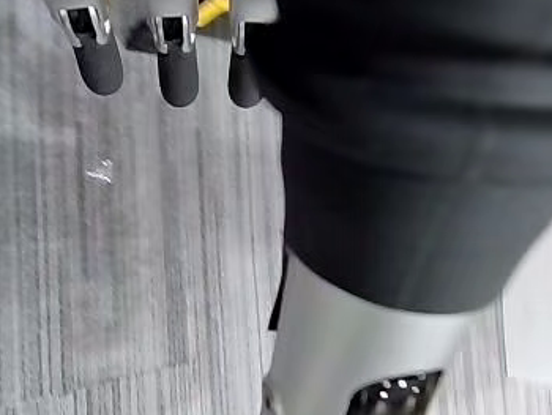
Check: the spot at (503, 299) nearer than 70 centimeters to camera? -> nope
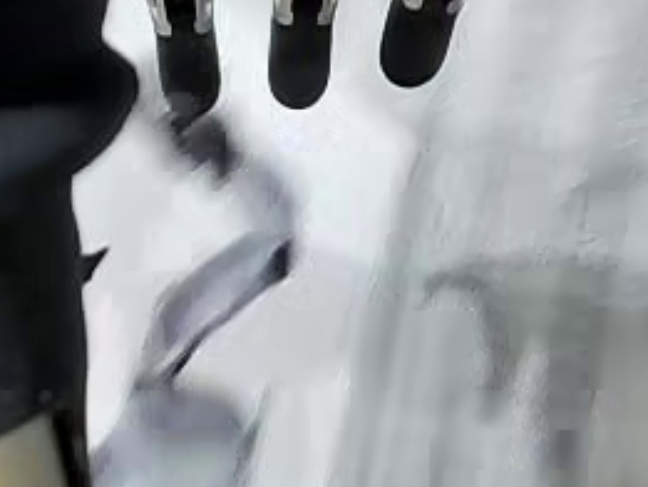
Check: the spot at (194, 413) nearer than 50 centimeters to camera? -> yep
